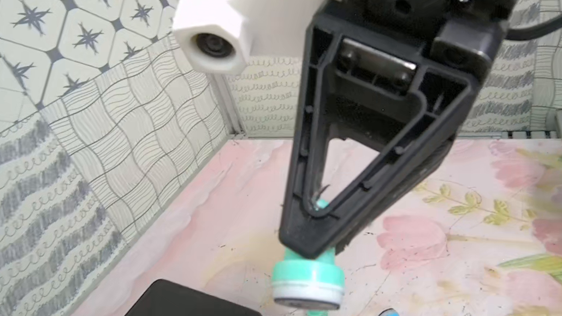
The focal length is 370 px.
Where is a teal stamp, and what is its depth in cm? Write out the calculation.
Location: (307, 279)
Opposite edges: (272, 279), (344, 279)
Size in pixels = 344 - 272 = 72 px
Physical size ≈ 2.4 cm
Distance from the camera = focal length · physical size / size in pixels = 370 · 2.4 / 72 = 12.3 cm
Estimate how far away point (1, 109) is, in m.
0.532
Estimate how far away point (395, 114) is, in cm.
14.0
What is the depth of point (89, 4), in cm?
64.7
